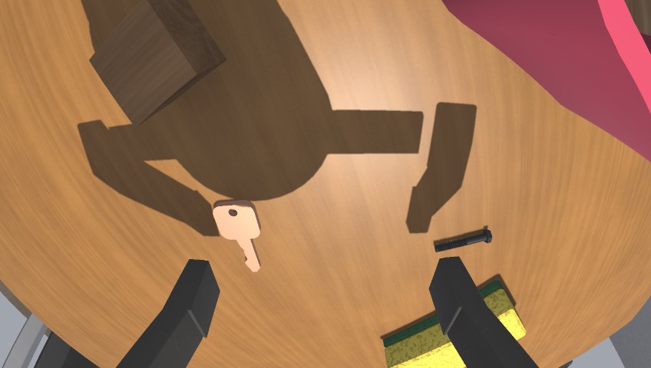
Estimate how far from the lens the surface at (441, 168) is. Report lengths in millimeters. 111 mm or so.
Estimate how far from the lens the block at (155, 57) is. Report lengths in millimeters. 61 mm or so.
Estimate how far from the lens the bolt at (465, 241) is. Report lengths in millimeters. 128 mm or so.
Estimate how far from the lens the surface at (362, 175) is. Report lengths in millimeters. 112 mm or so.
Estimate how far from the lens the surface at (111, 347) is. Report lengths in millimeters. 218 mm or so.
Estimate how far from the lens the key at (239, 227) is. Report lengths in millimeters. 120 mm or so.
